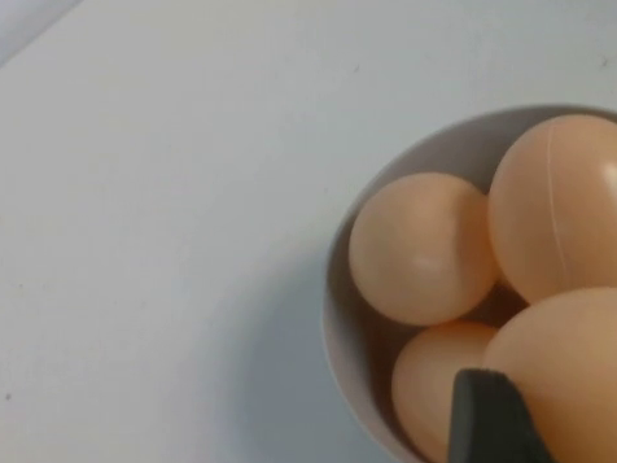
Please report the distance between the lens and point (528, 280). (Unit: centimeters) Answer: roughly 18 centimeters
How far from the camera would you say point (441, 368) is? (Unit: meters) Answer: roughly 0.20 meters
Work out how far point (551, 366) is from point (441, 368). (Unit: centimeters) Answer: roughly 7 centimeters
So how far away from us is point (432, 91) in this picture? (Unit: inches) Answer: roughly 12 inches
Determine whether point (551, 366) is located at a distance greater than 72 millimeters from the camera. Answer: yes
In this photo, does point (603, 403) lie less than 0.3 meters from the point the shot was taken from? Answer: yes
